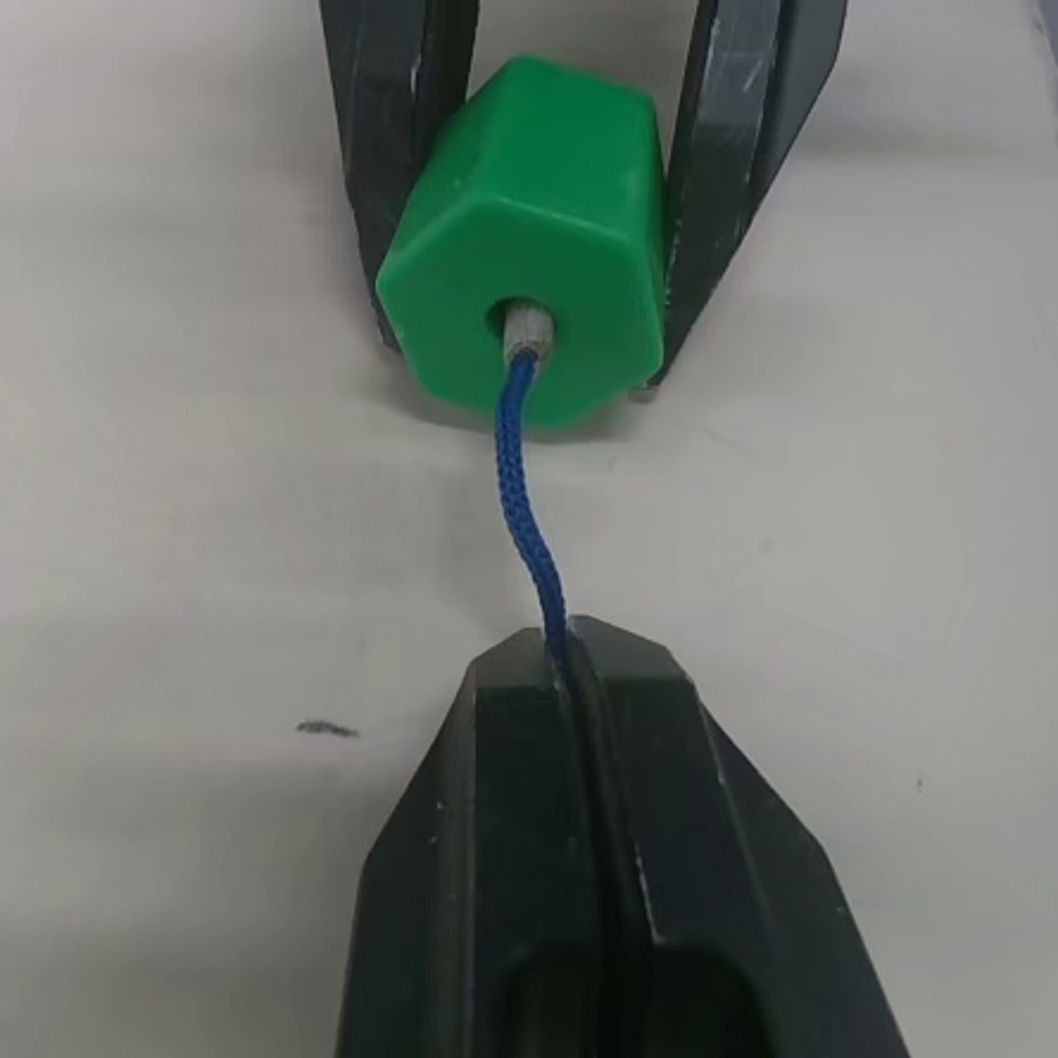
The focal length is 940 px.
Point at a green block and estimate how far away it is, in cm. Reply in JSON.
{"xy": [536, 196], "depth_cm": 9.0}
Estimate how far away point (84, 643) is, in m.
0.101
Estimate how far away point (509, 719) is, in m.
0.073
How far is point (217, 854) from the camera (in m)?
0.091
